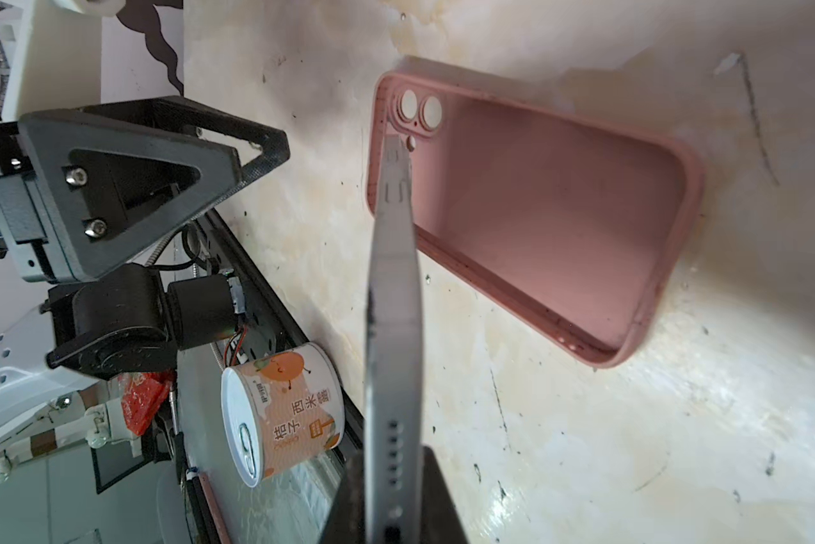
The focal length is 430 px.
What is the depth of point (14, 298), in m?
0.600
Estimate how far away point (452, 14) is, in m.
0.190
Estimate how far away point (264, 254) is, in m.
0.400
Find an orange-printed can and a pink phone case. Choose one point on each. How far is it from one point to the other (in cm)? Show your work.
Orange-printed can: pixel (282, 396), depth ≈ 28.2 cm
Pink phone case: pixel (556, 204), depth ≈ 15.9 cm
Offset in the image plane ≈ 17.3 cm
Depth offset = 28.2 - 15.9 = 12.3 cm
Straight-line distance = √(offset in the image plane² + depth offset²) = √(17.3² + 12.3²) = 21.2 cm
